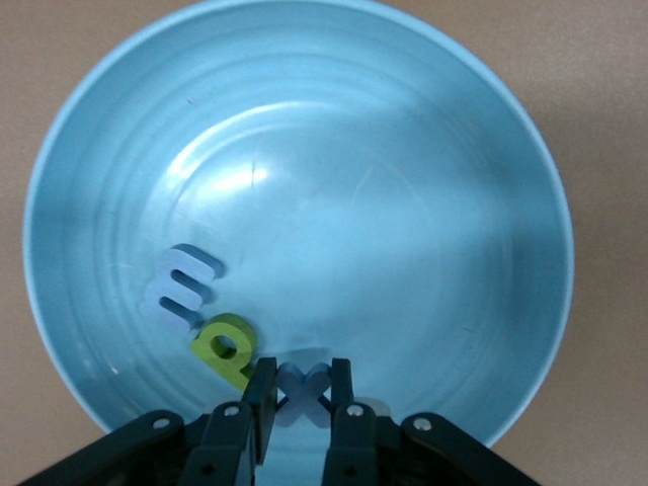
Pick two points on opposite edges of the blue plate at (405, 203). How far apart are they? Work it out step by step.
Physical size ~ 18.9 cm
Edges: (26, 207), (572, 228)
Apparent size = sqrt((572 - 26)**2 + (228 - 207)**2) = 546 px
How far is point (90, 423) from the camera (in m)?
0.195
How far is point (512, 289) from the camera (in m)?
0.151
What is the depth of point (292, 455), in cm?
17.9
